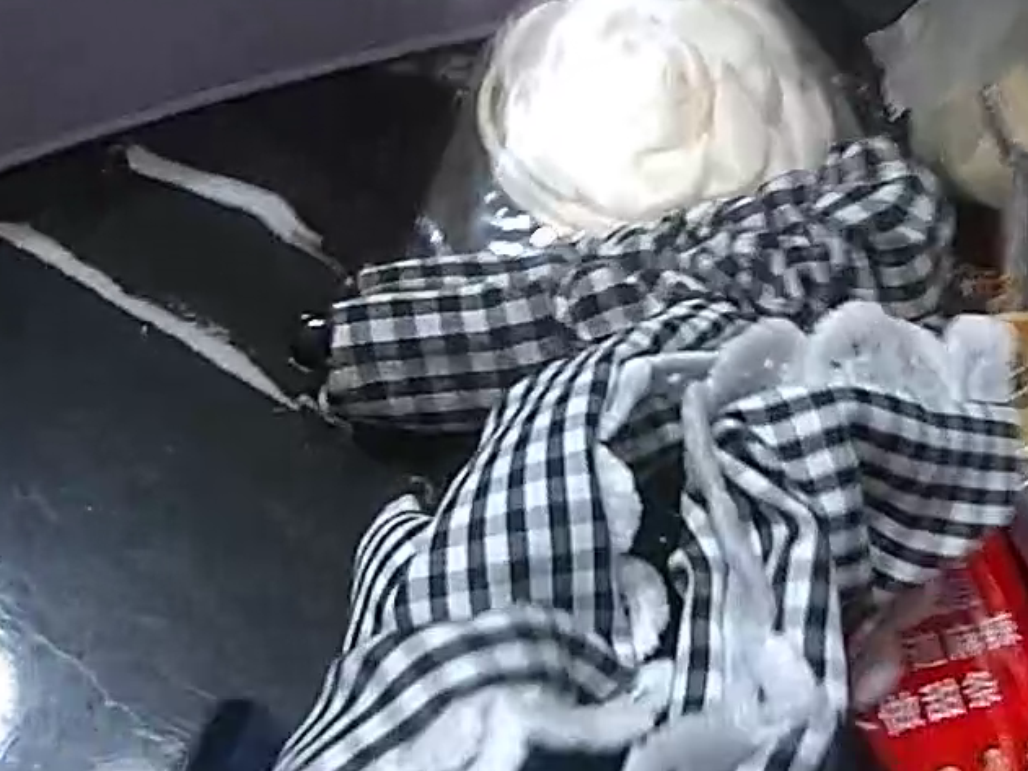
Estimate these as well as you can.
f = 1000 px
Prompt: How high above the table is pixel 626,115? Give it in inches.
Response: Its height is 0.8 inches.

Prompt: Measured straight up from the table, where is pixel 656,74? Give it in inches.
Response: Its height is 1.0 inches.

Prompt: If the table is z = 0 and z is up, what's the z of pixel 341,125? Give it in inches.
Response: Its height is 0.0 inches.

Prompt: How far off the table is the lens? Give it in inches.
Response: The camera is at 5.2 inches.

